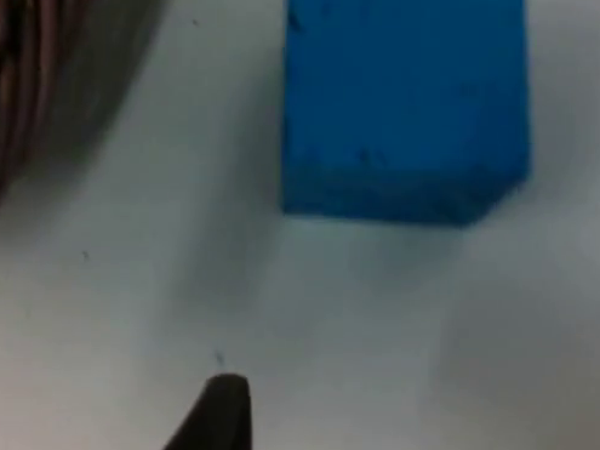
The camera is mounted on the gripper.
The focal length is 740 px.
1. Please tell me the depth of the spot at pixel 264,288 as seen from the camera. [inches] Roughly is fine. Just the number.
7
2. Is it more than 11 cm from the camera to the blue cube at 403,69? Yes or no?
yes
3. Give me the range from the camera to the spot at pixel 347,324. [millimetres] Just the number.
184
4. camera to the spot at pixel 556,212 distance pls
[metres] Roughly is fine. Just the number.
0.19
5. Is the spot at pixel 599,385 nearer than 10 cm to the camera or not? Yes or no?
no
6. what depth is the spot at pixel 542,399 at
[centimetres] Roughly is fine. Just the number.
18
